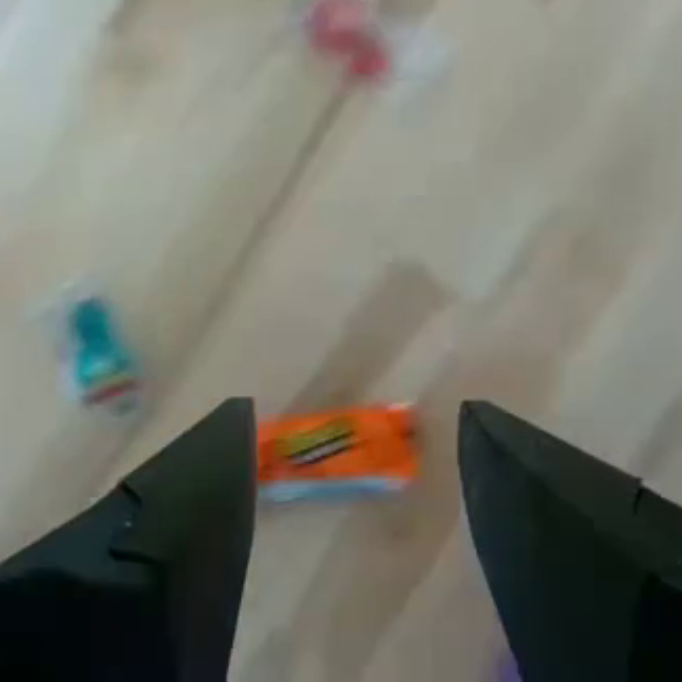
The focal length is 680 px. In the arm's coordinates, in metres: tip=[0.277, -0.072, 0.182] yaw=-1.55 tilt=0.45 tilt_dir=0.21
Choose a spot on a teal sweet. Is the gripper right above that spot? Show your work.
Teal sweet: pixel (101, 353)
Where the gripper would land: (363, 393)
Error right in the image ≈ -0.119 m
Error up in the image ≈ 0.018 m
Image right, in the arm's axes = (cos(yaw), sin(yaw)) = (cos(-1.55), sin(-1.55)) = (0.021, -1.000)
Image up, in the arm's axes = (-sin(yaw), cos(yaw)) = (1.000, 0.021)
Move = error right × image right + error up × image up = -0.119 × (0.021, -1.000) + 0.018 × (1.000, 0.021) = (0.016, 0.119) m
Goal = tip + move = (0.277, -0.072) + (0.016, 0.119) = (0.293, 0.047) m
Length of the move = √(0.016² + 0.119²) = 0.120 m
Lined up (within 0.02 m)? 0.120 ≥ 0.02, so no
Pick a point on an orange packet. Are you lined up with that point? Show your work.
Orange packet: pixel (336, 448)
Where the gripper would land: (363, 393)
Error right in the image ≈ -0.011 m
Error up in the image ≈ -0.022 m
Image right, in the arm's axes = (cos(yaw), sin(yaw)) = (cos(-1.55), sin(-1.55)) = (0.021, -1.000)
Image up, in the arm's axes = (-sin(yaw), cos(yaw)) = (1.000, 0.021)
Move = error right × image right + error up × image up = -0.011 × (0.021, -1.000) + (-0.022) × (1.000, 0.021) = (-0.022, 0.011) m
Goal = tip + move = (0.277, -0.072) + (-0.022, 0.011) = (0.255, -0.061) m
Length of the move = √((-0.022)² + 0.011²) = 0.025 m
Lined up (within 0.02 m)? 0.025 ≥ 0.02, so no
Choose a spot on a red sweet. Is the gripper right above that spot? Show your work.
Red sweet: pixel (343, 32)
Where the gripper would land: (363, 393)
Error right in the image ≈ -0.007 m
Error up in the image ≈ 0.162 m
Image right, in the arm's axes = (cos(yaw), sin(yaw)) = (cos(-1.55), sin(-1.55)) = (0.021, -1.000)
Image up, in the arm's axes = (-sin(yaw), cos(yaw)) = (1.000, 0.021)
Move = error right × image right + error up × image up = -0.007 × (0.021, -1.000) + 0.162 × (1.000, 0.021) = (0.162, 0.010) m
Goal = tip + move = (0.277, -0.072) + (0.162, 0.010) = (0.439, -0.062) m
Length of the move = √(0.162² + 0.010²) = 0.162 m
Lined up (within 0.02 m)? 0.162 ≥ 0.02, so no
